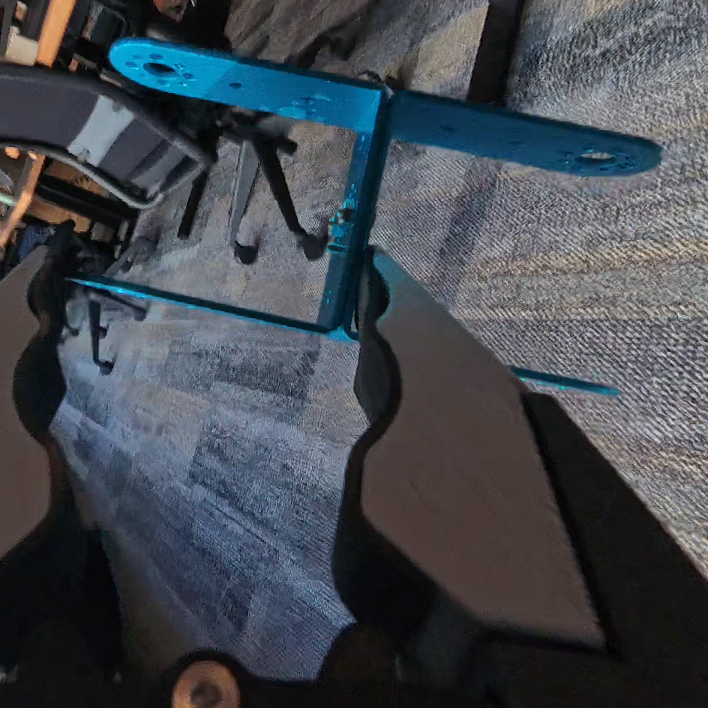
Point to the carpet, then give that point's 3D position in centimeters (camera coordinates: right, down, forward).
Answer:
(703, 406), at (35.4, 5.1, 76.4)

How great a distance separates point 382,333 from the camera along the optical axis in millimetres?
107

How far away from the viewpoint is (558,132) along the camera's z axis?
0.14 meters

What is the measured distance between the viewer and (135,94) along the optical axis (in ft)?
3.66

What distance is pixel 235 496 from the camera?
1458 millimetres

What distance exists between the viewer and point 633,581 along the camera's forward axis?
0.250 ft

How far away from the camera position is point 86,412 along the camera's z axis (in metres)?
2.85

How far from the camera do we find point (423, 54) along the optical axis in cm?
139.9

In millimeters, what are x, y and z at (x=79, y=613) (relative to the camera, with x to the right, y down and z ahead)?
(-893, 829, 1841)

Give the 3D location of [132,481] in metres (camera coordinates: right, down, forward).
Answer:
(-0.800, 0.453, 2.047)

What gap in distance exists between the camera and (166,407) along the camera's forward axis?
1989 millimetres
